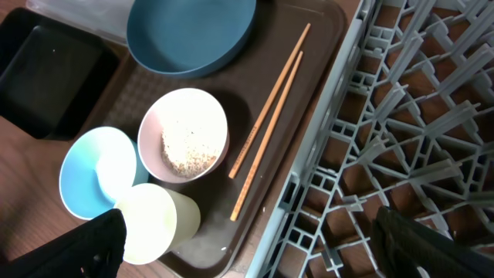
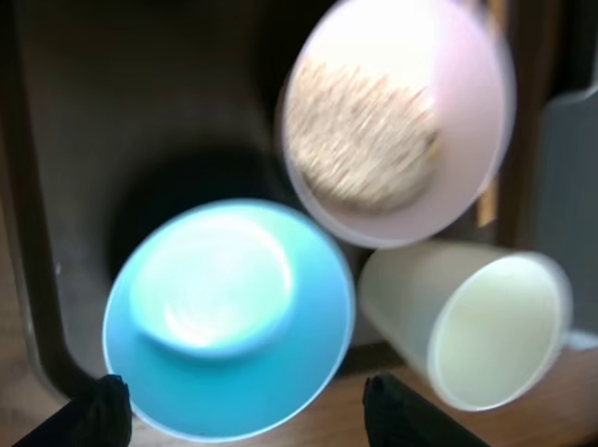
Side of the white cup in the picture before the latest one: left.
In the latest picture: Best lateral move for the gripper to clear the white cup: left.
